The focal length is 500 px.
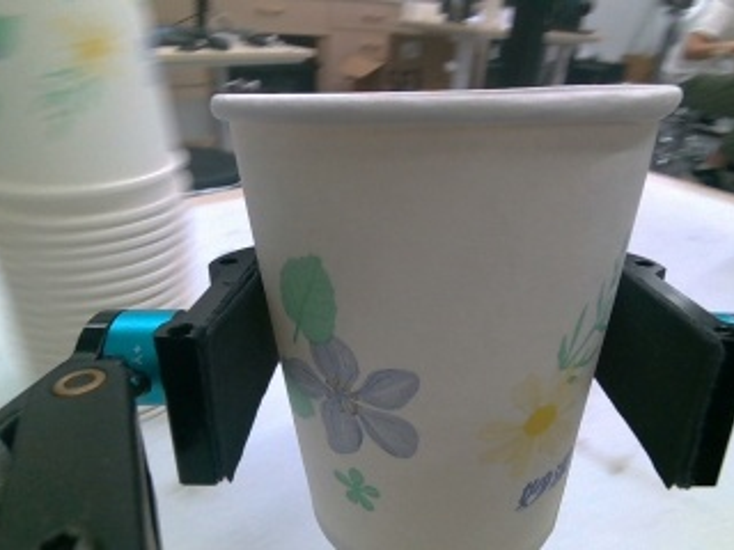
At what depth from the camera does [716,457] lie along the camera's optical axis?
0.072 meters

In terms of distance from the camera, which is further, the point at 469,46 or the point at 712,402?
the point at 469,46

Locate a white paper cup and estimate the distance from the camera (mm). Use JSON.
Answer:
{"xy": [439, 310], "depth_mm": 66}

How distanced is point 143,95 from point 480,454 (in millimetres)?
162

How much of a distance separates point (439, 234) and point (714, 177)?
328.1cm

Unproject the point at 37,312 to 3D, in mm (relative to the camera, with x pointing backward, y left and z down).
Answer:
(-184, 119, 14)

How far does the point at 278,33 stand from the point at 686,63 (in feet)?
7.086

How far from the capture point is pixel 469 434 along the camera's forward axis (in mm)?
74

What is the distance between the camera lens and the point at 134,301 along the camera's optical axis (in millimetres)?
194

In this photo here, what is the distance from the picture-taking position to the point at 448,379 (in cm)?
7.0

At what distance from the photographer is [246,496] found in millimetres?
187

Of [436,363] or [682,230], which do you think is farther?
[682,230]

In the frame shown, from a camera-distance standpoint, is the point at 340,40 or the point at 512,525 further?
the point at 340,40

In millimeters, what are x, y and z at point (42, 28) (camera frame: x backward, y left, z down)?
(-147, 94, -72)

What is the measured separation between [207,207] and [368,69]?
2316 millimetres

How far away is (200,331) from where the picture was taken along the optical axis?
0.232 feet

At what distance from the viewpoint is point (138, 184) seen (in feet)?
0.582

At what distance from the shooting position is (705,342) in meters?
0.068
